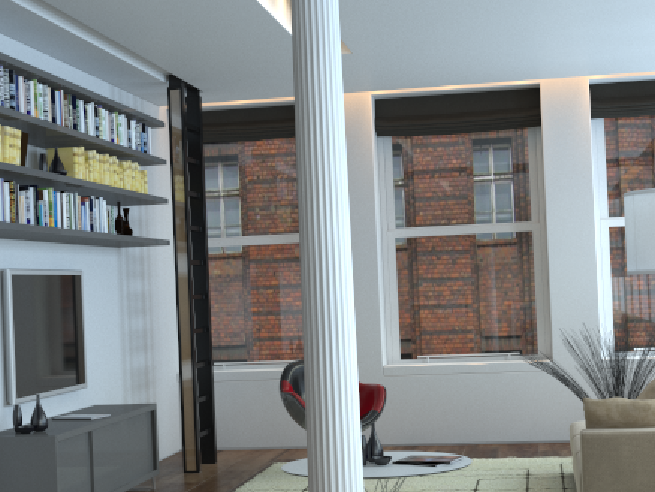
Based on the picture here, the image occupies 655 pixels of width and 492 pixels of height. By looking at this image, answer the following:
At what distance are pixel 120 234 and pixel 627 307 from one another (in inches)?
181

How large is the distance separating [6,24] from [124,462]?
2891 millimetres

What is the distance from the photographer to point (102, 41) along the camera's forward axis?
8718mm

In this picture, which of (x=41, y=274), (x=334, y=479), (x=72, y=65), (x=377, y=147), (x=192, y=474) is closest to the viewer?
(x=334, y=479)

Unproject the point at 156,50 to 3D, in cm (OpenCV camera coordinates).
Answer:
(-114, -130, 884)

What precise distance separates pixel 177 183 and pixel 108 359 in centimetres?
146

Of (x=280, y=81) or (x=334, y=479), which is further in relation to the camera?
(x=280, y=81)

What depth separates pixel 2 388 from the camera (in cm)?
778

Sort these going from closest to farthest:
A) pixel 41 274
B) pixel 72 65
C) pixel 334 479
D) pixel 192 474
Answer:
pixel 334 479, pixel 41 274, pixel 72 65, pixel 192 474

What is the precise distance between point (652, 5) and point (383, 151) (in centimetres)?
386

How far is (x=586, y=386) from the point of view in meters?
11.0

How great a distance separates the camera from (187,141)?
35.0ft

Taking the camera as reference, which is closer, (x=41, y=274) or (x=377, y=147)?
(x=41, y=274)

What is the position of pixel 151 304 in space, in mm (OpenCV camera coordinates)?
(-1452, 482, 10909)

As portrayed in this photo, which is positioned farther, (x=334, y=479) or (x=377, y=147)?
(x=377, y=147)

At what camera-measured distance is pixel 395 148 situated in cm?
1170

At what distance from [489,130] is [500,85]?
44 centimetres

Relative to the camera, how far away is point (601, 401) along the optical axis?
6.68 meters

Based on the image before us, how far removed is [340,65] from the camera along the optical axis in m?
4.29

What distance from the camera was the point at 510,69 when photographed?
34.0 feet

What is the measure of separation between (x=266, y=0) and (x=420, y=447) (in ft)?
15.3

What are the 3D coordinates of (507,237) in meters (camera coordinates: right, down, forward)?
(1.55, -0.08, 11.49)

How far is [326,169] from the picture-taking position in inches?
167
